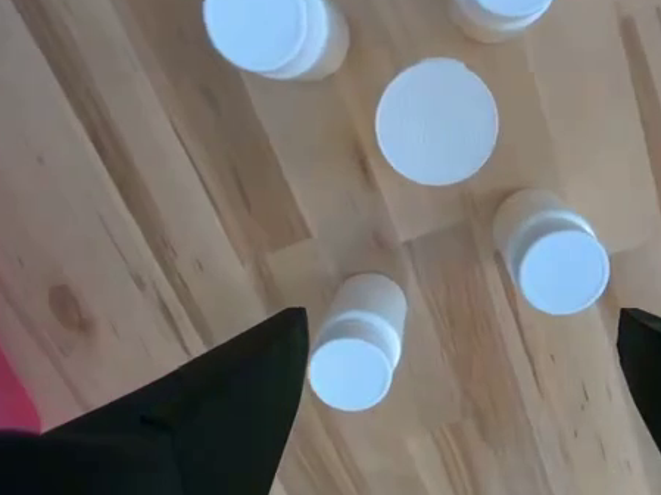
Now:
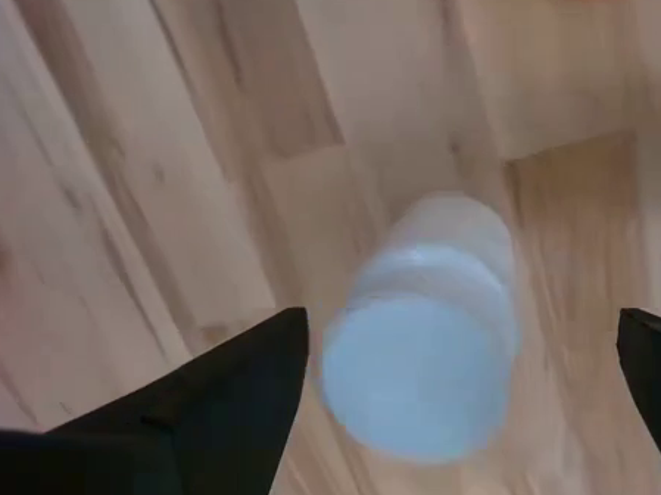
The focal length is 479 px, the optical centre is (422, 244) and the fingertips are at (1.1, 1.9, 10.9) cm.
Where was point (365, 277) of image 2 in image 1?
[323, 325]
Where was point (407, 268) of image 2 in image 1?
[341, 322]
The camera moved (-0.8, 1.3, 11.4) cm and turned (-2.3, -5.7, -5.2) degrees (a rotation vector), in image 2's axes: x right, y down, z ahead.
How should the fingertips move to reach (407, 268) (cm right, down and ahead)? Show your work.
Match in image 1: (341, 322)
Lens distortion: too large to triangulate
Depth ~ 9.5 cm
Right of the camera = (x - centre x) * depth / focal length = (407 - 422) * 9.5 / 479 = -0.3 cm
Down from the camera = (y - centre y) * depth / focal length = (268 - 244) * 9.5 / 479 = 0.5 cm
Offset = (right, down, depth) - fingertips = (-0.3, 0.5, 9.5) - (1.1, 1.9, 10.9) = (-1.4, -1.4, -1.4) cm
Would closing now pinch that exact spot? maybe
